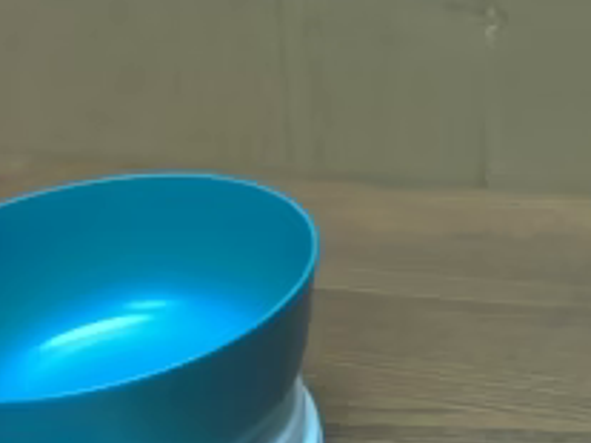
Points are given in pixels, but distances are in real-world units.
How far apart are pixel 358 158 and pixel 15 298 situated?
1.028 feet

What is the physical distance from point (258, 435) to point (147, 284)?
0.121 m

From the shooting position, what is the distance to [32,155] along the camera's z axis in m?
0.793

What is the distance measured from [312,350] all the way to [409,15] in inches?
10.09

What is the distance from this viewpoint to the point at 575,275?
20.22 inches

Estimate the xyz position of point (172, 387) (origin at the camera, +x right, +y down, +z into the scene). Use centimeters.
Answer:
(-3.6, 5.0, 29.1)

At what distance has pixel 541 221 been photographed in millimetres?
585

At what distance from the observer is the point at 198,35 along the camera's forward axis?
690mm

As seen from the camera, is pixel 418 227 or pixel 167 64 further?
pixel 167 64

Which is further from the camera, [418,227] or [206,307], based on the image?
[418,227]

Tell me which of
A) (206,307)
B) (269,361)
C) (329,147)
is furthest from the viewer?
(329,147)

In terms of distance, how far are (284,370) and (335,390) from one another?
4.74 inches

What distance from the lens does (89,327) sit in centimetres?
42.9

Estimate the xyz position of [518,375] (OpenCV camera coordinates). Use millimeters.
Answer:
(107, 74, 434)

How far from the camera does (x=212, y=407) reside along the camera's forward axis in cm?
30.5

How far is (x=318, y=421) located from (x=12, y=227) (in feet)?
0.512

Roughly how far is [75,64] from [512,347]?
0.438 meters

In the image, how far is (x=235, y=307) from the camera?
1.367 ft

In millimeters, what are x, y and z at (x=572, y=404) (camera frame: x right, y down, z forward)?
(127, 84, 410)

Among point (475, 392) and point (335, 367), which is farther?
point (335, 367)

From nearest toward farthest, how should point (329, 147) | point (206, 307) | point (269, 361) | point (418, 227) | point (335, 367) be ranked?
point (269, 361) < point (206, 307) < point (335, 367) < point (418, 227) < point (329, 147)

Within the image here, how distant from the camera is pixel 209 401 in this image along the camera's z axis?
0.302 metres

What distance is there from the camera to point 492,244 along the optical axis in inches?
22.15
